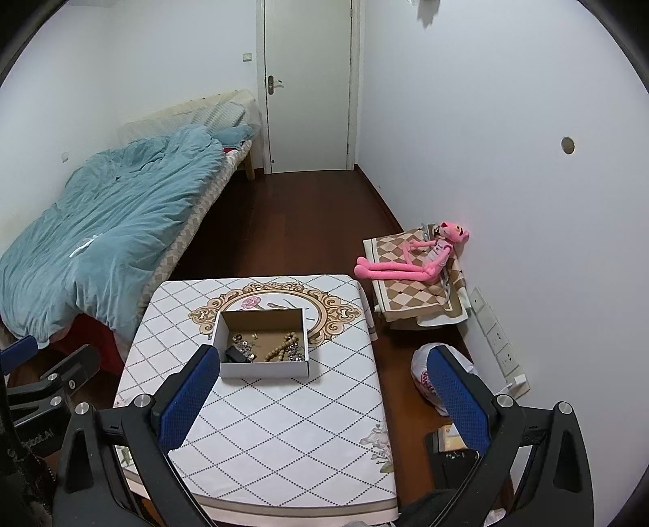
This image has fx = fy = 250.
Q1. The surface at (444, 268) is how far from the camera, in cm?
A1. The camera is 94.0 centimetres from the surface at (444, 268).

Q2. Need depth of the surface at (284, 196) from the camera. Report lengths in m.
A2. 2.013 metres, roughly.

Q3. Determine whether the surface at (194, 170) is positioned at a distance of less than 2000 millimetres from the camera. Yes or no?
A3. yes

